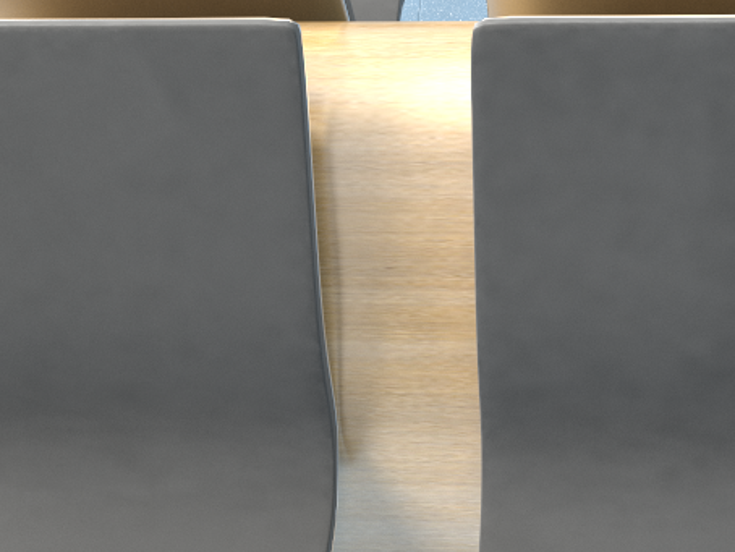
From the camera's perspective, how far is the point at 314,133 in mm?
1452

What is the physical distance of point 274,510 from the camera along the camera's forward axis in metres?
1.59

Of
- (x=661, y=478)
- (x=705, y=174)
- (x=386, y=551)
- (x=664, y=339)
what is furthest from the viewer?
(x=386, y=551)

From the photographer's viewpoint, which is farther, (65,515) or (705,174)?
(65,515)

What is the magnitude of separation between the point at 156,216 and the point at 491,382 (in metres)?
0.38

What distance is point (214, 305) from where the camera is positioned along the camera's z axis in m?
1.47

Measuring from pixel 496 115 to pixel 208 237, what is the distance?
316mm

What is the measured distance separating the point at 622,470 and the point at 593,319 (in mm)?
208

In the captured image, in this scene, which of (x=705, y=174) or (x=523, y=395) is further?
(x=523, y=395)

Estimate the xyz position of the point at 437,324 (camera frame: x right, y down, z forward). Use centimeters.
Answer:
(8, 5, 154)

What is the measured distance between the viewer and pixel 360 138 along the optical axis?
145cm

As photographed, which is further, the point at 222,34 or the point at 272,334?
the point at 272,334

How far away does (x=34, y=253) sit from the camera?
4.83 ft

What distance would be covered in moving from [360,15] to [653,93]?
0.88m

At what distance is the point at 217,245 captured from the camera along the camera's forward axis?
1.44m

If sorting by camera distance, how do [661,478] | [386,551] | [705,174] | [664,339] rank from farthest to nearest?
[386,551], [661,478], [664,339], [705,174]

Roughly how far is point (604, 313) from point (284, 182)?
1.12ft

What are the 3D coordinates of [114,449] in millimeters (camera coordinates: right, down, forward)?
(-280, 191, 1618)

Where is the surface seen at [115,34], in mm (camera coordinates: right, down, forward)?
(-238, -229, 1360)

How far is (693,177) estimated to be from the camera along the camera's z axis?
1.35 meters

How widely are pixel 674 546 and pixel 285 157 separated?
58cm

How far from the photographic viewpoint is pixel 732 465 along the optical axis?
1.53 metres

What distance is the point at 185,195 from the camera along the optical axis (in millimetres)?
1422
